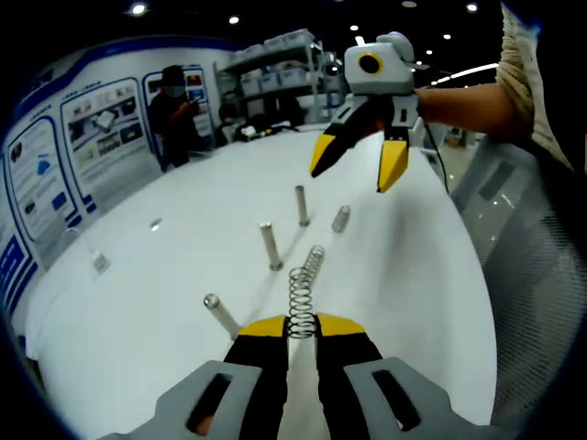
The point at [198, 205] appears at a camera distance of 399 millimeters.
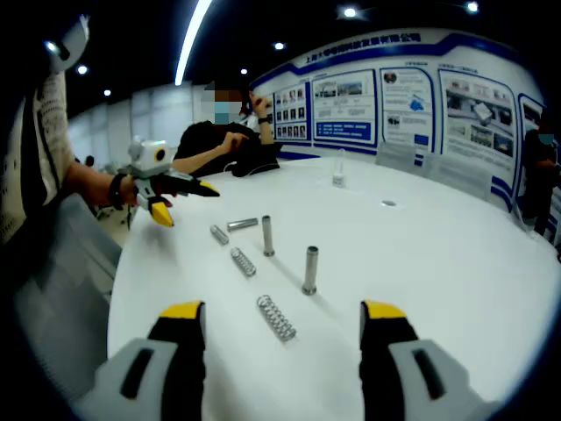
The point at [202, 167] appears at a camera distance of 762 millimeters.
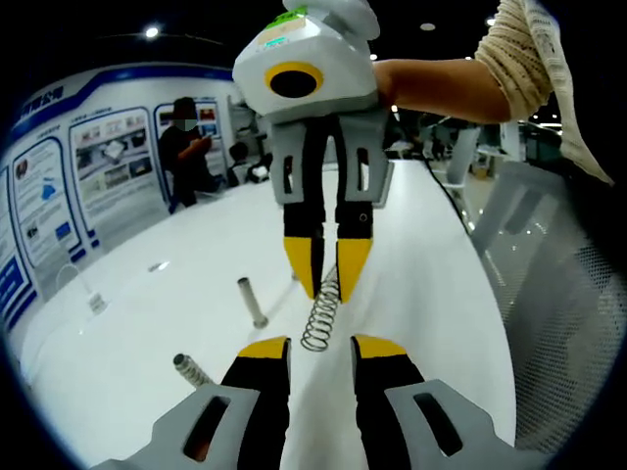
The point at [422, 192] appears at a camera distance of 556 millimeters.
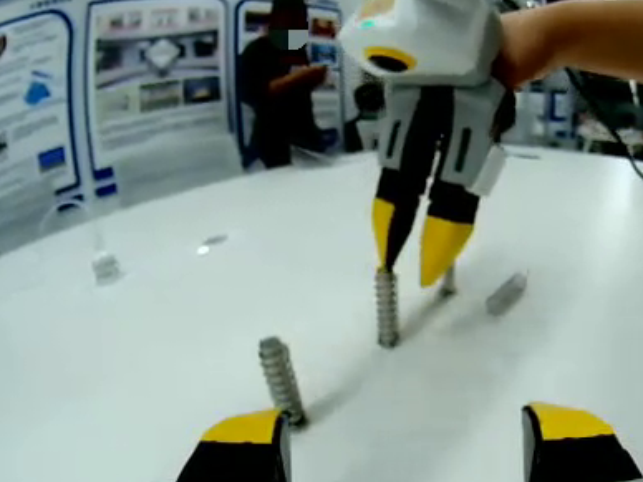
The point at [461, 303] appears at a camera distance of 271 millimeters.
